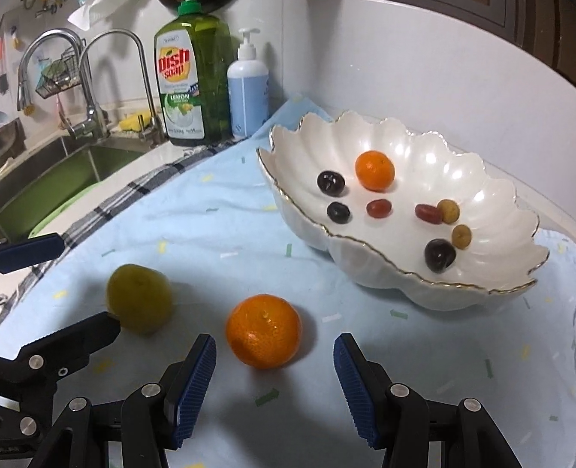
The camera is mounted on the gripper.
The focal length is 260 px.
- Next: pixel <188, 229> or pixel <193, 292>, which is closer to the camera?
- Pixel <193, 292>
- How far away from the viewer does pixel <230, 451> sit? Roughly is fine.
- 11 cm
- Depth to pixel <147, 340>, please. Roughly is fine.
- 15 cm
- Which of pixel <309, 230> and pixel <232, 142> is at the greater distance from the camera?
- Pixel <232, 142>
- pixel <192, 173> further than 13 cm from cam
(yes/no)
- Yes
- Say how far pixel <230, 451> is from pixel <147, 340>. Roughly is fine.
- 9 cm
